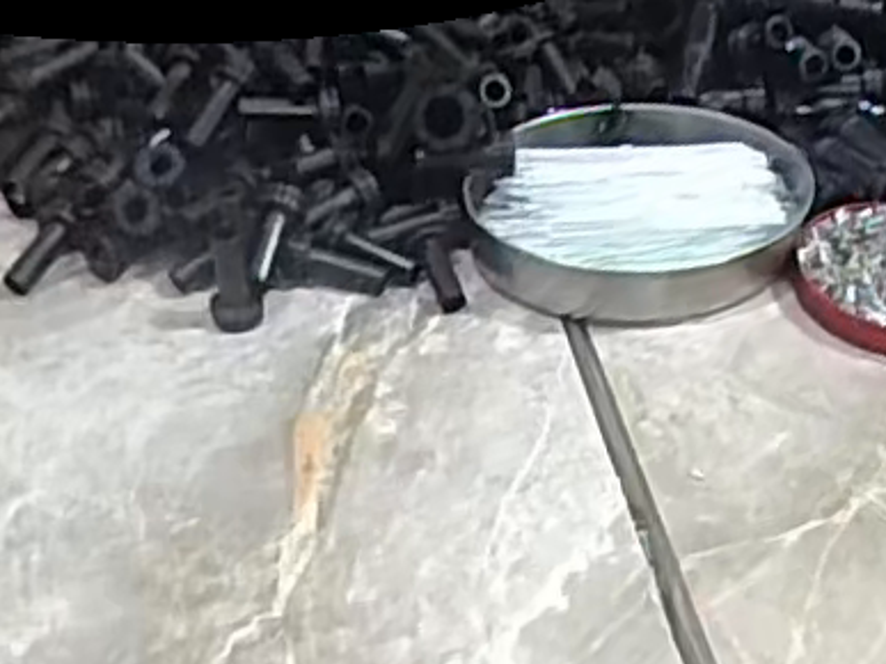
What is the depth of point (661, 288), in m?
0.496
